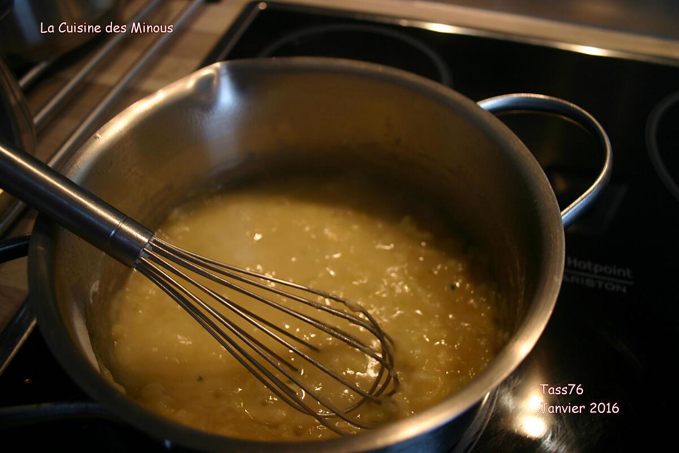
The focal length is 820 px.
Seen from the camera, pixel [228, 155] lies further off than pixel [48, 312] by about 12.6 centimeters.
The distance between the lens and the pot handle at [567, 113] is 34.3 centimeters.
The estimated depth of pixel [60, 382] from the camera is 32.0 centimeters.
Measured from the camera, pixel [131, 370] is 34.1 centimeters away.
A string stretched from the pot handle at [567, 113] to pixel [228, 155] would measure 16.4 centimeters.
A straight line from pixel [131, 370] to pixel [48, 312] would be 6.9 centimeters long.
